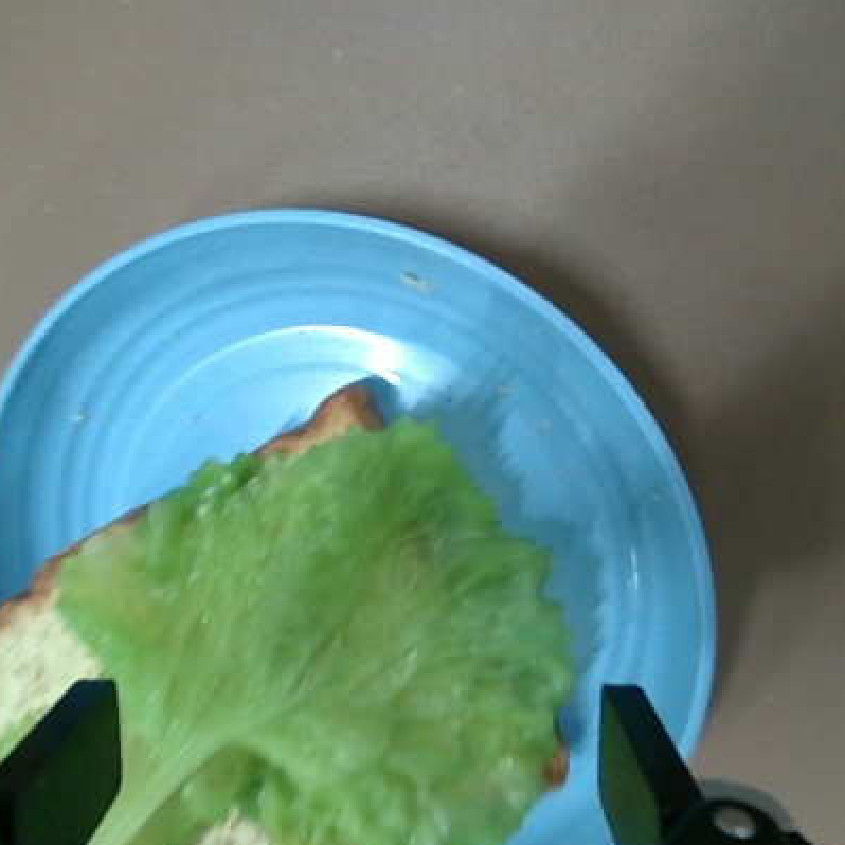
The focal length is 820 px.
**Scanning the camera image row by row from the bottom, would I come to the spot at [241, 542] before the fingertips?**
No

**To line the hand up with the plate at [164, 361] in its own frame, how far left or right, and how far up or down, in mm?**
Left: 58 millimetres; up: 65 millimetres

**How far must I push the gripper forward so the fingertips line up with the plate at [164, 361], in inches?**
2.6 inches

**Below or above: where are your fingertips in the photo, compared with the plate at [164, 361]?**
Below

